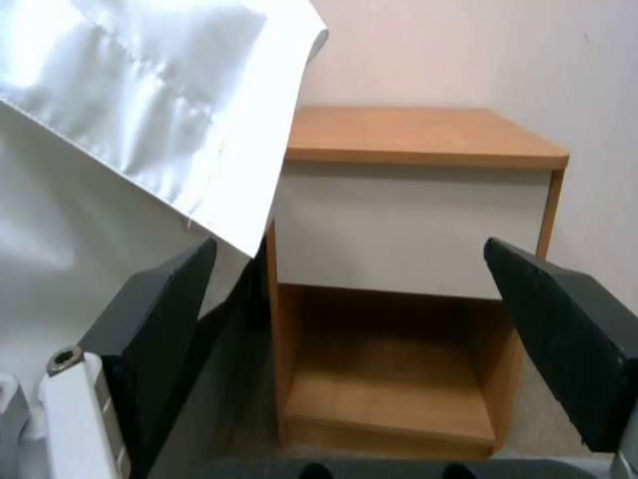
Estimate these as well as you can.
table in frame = Yes
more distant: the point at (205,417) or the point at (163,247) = The point at (205,417)
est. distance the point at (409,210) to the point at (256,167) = 12.1 in
